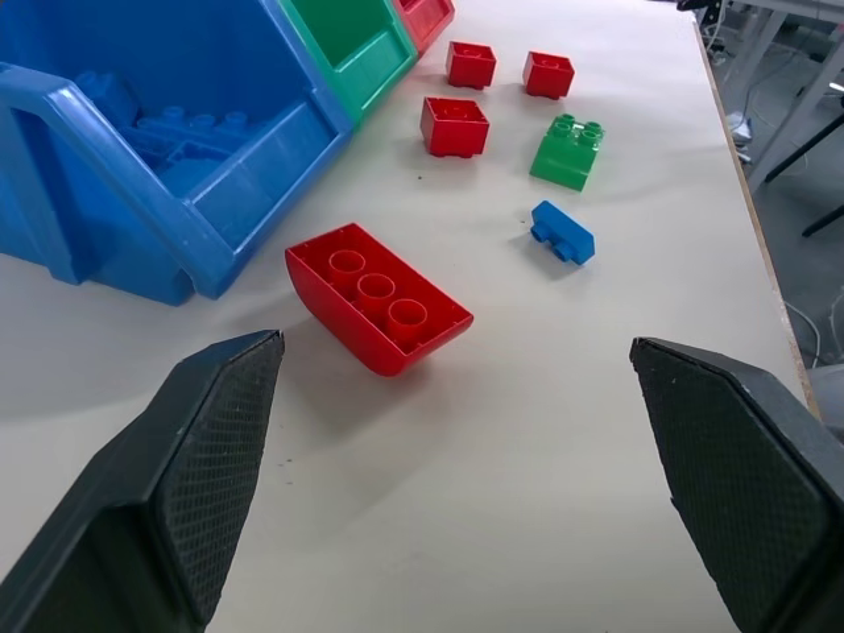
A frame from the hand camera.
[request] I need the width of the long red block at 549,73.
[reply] about 3.5 cm
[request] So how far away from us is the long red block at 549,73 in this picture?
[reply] about 36.0 cm
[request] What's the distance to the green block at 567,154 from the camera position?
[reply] about 28.7 cm
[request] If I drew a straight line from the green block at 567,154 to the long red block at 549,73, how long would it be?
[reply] about 11.0 cm
